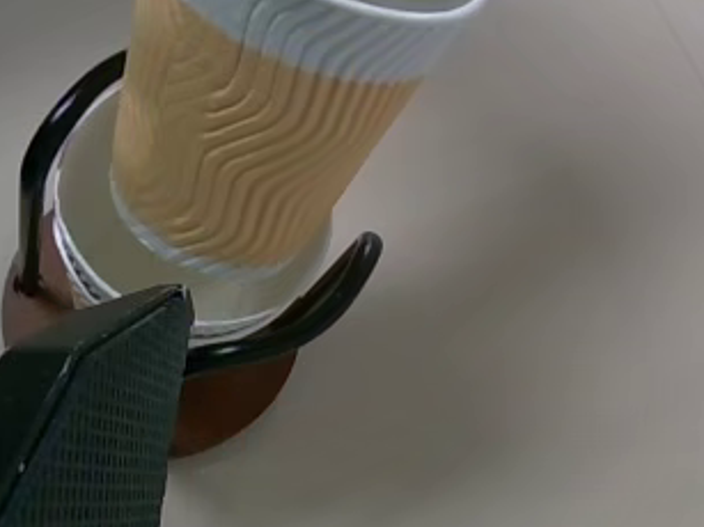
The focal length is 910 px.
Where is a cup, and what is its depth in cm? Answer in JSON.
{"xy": [283, 44], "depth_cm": 17.9}
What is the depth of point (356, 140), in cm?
21.1
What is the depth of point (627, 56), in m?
0.487
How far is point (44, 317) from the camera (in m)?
0.321
